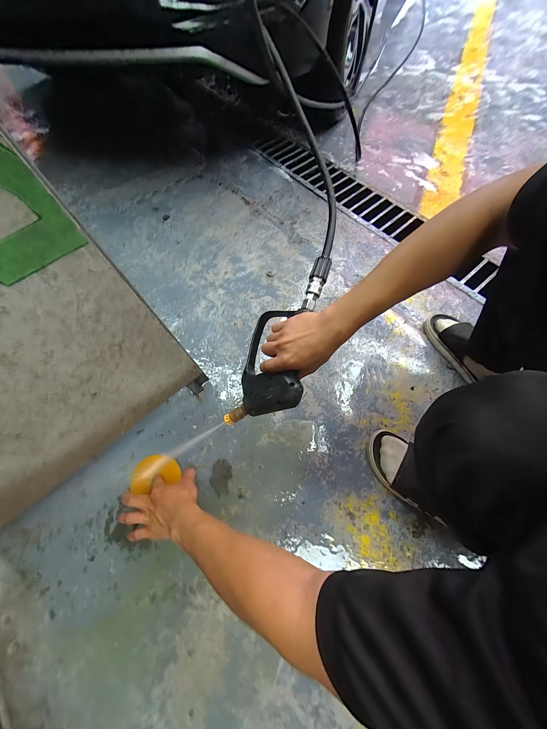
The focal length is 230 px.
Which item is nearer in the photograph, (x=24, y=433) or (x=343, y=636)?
(x=343, y=636)

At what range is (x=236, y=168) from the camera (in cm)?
102.4

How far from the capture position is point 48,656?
0.40 metres

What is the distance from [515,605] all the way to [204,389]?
570 mm

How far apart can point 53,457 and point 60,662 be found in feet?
1.14

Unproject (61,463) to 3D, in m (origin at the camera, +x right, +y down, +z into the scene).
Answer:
(-0.373, 0.174, 0.411)

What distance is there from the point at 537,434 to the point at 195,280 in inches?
31.95

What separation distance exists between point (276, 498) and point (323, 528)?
11.0cm

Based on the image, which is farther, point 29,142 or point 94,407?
point 29,142

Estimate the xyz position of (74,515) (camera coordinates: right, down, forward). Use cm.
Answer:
(-40.4, 30.7, 47.6)

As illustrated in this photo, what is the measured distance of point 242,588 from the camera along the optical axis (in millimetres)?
253

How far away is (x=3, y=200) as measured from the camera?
166mm

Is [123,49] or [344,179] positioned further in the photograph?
[344,179]

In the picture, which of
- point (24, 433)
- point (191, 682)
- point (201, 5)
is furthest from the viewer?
point (201, 5)

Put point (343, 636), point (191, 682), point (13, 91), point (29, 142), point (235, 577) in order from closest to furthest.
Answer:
point (343, 636)
point (235, 577)
point (191, 682)
point (29, 142)
point (13, 91)

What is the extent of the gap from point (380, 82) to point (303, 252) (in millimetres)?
1319

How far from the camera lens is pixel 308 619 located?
21.0cm

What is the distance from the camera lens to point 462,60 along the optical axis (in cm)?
135.0

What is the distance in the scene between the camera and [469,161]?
1029 millimetres

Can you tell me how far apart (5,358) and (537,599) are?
453 millimetres

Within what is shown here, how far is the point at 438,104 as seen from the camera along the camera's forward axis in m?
1.20

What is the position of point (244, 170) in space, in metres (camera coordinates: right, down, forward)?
(-0.126, -0.842, 1.014)

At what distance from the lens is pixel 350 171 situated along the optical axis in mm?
1015
